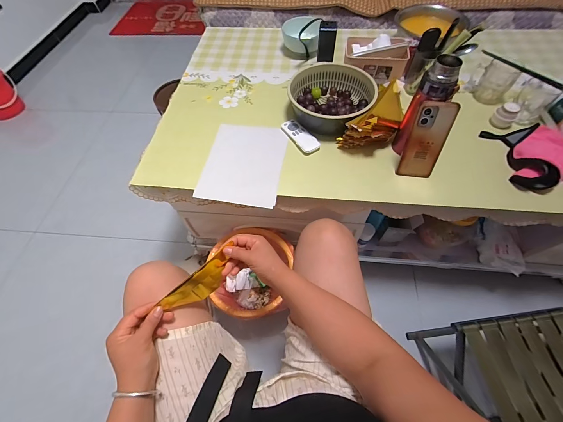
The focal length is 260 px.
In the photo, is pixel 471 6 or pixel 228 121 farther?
pixel 471 6

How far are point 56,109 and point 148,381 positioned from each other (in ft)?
6.661

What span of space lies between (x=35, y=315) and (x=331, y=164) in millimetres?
1193

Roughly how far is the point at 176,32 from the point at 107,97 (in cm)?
92.8

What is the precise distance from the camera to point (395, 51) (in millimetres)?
735

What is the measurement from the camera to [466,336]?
64.1 cm

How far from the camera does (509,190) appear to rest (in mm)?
605

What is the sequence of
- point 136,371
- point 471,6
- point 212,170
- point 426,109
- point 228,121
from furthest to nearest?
point 471,6
point 228,121
point 212,170
point 426,109
point 136,371

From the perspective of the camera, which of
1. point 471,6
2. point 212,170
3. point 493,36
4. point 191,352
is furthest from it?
point 471,6

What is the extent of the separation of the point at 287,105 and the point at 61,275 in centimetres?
110.4

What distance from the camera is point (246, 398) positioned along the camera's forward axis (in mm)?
400

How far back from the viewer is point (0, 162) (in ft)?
4.851

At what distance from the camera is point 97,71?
186.0 centimetres

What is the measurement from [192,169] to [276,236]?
1.022ft

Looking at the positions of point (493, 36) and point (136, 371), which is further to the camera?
point (493, 36)

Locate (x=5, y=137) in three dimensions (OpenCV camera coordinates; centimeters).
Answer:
(-165.6, -43.9, 156.3)

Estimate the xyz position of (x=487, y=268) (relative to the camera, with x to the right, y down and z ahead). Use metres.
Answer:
(0.646, 0.180, 0.818)

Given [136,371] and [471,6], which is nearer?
[136,371]

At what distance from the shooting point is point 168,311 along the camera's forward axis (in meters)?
0.473

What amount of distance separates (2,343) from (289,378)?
1.115 metres

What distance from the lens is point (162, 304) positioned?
46.1 cm

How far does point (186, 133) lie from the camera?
0.711m

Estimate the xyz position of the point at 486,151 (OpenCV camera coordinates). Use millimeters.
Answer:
(518, -151, 658)
